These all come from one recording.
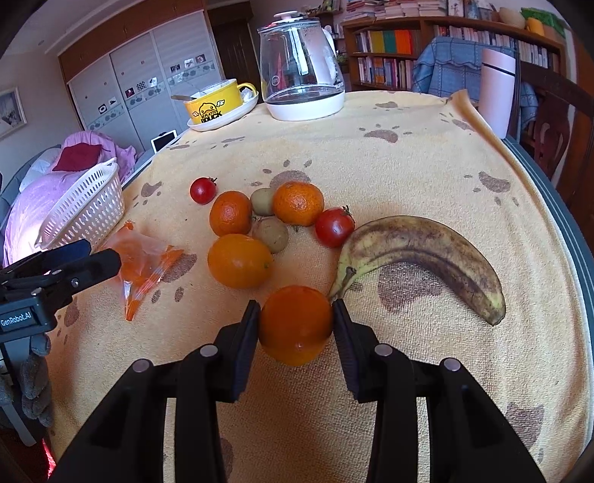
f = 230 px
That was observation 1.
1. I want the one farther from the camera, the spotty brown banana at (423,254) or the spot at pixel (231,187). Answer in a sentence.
Between the spotty brown banana at (423,254) and the spot at pixel (231,187), the more distant from the lens is the spot at pixel (231,187).
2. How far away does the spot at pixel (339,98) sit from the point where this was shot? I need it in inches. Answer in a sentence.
The spot at pixel (339,98) has a depth from the camera of 13.8 inches.
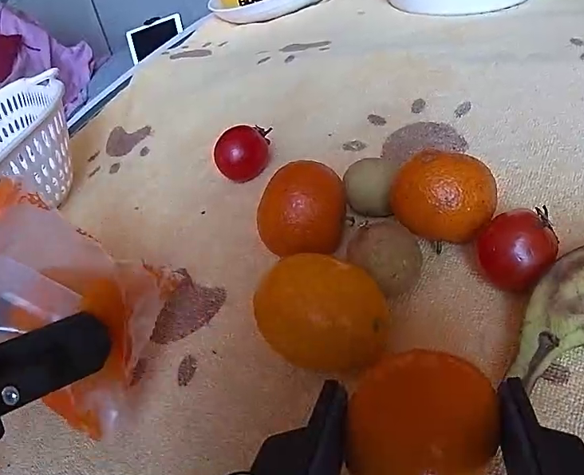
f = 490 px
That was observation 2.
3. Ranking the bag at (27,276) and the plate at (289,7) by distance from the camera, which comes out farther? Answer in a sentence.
Between the bag at (27,276) and the plate at (289,7), the object deeper in the scene is the plate.
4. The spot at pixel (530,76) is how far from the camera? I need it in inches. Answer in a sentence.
The scene depth at the spot at pixel (530,76) is 9.9 inches.
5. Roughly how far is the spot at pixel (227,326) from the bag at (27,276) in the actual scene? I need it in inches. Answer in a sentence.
A straight line from the spot at pixel (227,326) to the bag at (27,276) would be 3.3 inches long.
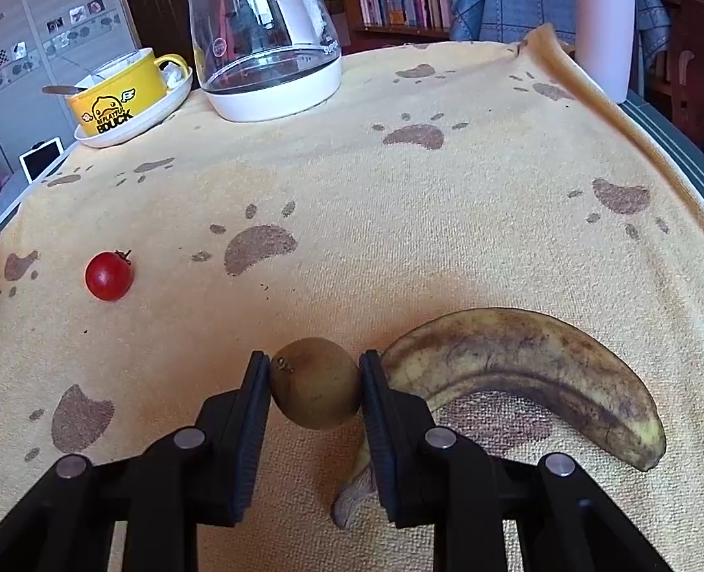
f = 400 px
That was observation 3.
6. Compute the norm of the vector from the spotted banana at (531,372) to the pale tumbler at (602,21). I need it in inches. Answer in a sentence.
Measured point to point, the spotted banana at (531,372) and the pale tumbler at (602,21) are 14.1 inches apart.
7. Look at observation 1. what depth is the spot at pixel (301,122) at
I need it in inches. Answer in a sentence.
From where the picture was taken, the spot at pixel (301,122) is about 14.2 inches away.
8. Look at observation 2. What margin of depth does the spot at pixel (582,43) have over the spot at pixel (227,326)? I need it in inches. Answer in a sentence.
Behind the spot at pixel (227,326), at a greater camera distance, sits the spot at pixel (582,43), by 2.7 inches.
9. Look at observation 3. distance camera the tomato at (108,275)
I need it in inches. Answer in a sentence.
As far as I can tell, the tomato at (108,275) is 7.9 inches from the camera.
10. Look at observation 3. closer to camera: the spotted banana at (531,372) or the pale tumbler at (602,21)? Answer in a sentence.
The spotted banana at (531,372) and the pale tumbler at (602,21) differ in depth, and the closer of them is the spotted banana.
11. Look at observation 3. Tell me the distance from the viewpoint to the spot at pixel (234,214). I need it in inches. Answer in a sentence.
From where the picture was taken, the spot at pixel (234,214) is about 9.9 inches away.
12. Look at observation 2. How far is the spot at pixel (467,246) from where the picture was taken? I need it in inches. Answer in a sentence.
The camera sees the spot at pixel (467,246) at a depth of 7.1 inches.
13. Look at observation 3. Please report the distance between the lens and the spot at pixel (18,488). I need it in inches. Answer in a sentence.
The spot at pixel (18,488) lies at roughly 5.0 inches from the camera.
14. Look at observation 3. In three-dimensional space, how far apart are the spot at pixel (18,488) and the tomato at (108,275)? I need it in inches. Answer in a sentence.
Measured in 3D, the distance from the spot at pixel (18,488) to the tomato at (108,275) is 5.3 inches.
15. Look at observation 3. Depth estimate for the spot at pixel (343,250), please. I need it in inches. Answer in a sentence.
The spot at pixel (343,250) has a depth from the camera of 8.4 inches.
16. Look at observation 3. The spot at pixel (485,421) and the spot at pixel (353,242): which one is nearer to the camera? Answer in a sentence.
Of the spot at pixel (485,421) and the spot at pixel (353,242), the lower depth value goes to the spot at pixel (485,421).
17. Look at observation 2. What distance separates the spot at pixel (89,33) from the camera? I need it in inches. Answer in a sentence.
The distance from the camera to the spot at pixel (89,33) is 131.5 inches.
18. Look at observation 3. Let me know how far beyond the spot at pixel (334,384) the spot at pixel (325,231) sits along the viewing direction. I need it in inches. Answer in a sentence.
The depth gap between the spot at pixel (334,384) and the farther spot at pixel (325,231) is 4.6 inches.
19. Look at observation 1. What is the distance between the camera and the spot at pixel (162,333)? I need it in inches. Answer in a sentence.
The camera's distance to the spot at pixel (162,333) comes out to 5.6 inches.
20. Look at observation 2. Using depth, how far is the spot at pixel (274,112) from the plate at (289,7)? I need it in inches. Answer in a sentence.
Taking depth into account, the spot at pixel (274,112) and the plate at (289,7) are 8.5 inches apart.
